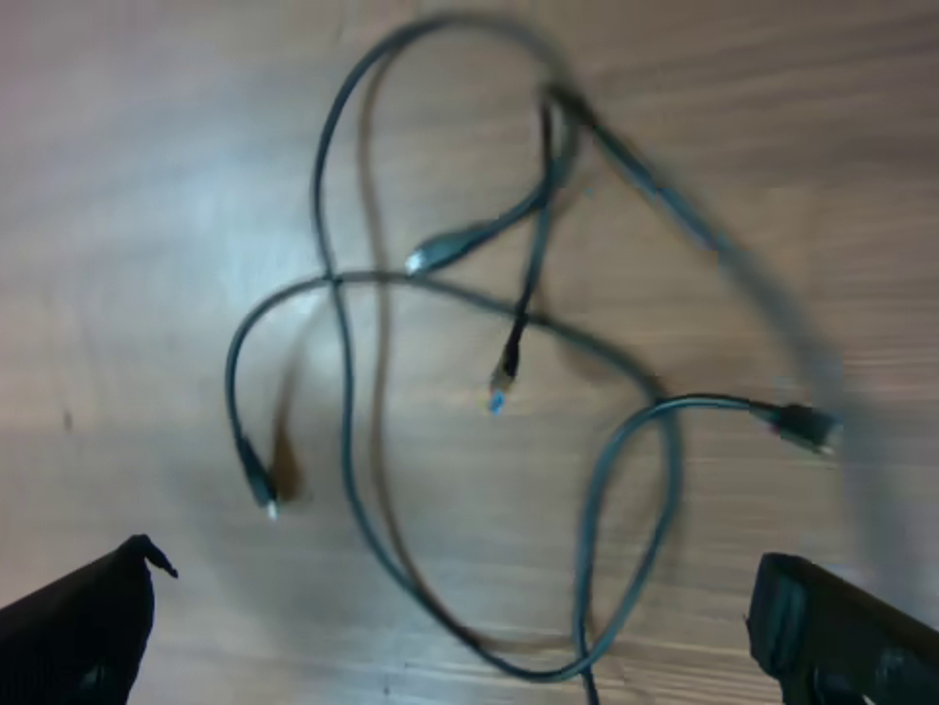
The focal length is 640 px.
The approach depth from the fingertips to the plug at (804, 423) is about 176 mm.
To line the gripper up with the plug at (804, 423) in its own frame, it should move 155 mm to the right and 78 mm down.
